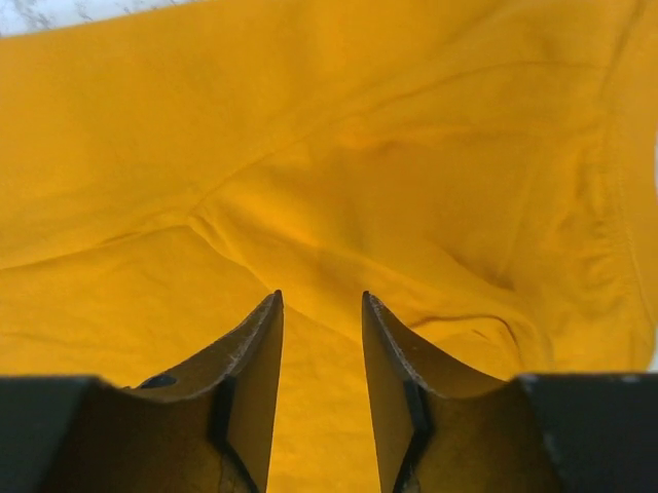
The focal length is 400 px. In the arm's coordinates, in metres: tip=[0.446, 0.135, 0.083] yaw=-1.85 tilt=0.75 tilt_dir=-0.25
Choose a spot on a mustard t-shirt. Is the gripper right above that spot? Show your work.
Mustard t-shirt: at (442, 156)
Going straight down, the gripper lands at: (326, 273)
Gap right in the image: about 0.060 m
Gap up in the image: about 0.060 m
Image right, in the arm's axes = (cos(yaw), sin(yaw)) = (cos(-1.85), sin(-1.85)) = (-0.276, -0.961)
Image up, in the arm's axes = (-sin(yaw), cos(yaw)) = (0.961, -0.276)
Move = gap right * image right + gap up * image up = 0.060 * (-0.276, -0.961) + 0.060 * (0.961, -0.276) = (0.041, -0.074) m
New position = tip + move = (0.446, 0.135) + (0.041, -0.074) = (0.487, 0.061) m
Distance to move = sqrt(0.041^2 + (-0.074)^2) = 0.085 m
Lined up (within 0.02 m)? 0.085 >= 0.02, so no
